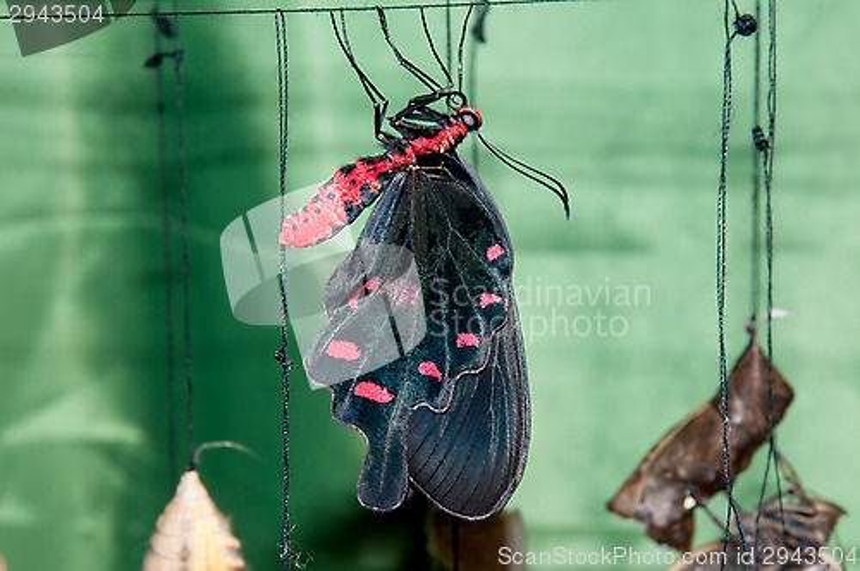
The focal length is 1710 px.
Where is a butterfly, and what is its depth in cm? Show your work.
Pixel: (422, 313)
Endpoints: (380, 11), (446, 509)
Size in the image = √((446 - 380)² + (509 - 11)²) = 502 px
True size ≈ 5.8 cm
Distance = focal length · true size / size in the image = 1710 · 5.8 / 502 = 19.8 cm
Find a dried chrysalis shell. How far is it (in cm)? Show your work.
Pixel: (702, 453)
Endpoints: (642, 521), (774, 367)
Size in the image = √((774 - 642)² + (521 - 367)²) = 203 px
True size ≈ 2.9 cm
Distance = focal length · true size / size in the image = 1710 · 2.9 / 203 = 24.4 cm
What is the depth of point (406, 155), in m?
0.199
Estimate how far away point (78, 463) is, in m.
0.276
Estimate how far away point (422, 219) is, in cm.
19.9
